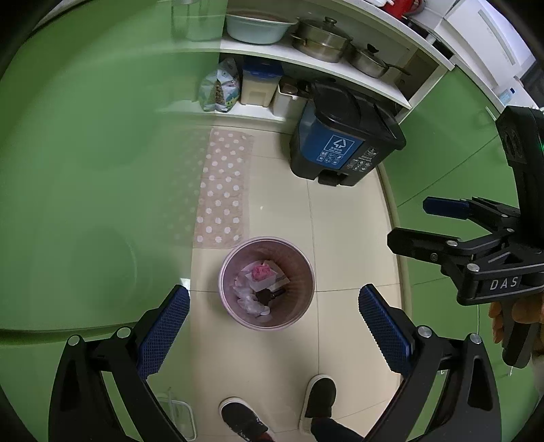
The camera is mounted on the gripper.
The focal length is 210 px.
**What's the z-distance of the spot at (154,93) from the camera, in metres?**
About 0.169 m.

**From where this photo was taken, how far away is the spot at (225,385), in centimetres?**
About 56.9 cm.

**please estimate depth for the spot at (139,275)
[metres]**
About 0.206 m.

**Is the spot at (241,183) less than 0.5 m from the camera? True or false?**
False.

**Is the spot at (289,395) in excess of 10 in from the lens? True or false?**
True.

